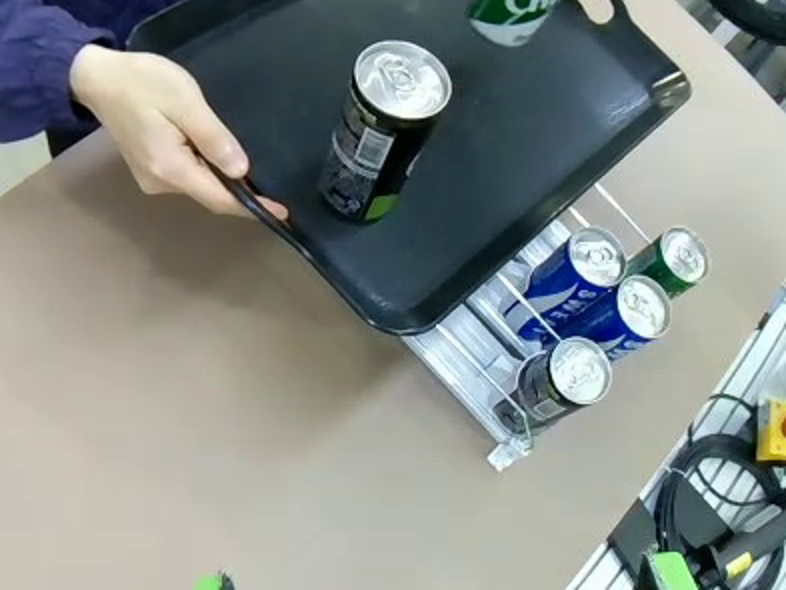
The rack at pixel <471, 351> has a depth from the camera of sixty-four centimetres.
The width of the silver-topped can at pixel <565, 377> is five centimetres.
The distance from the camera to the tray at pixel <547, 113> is fifty-eight centimetres.
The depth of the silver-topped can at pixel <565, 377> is fifty-two centimetres.
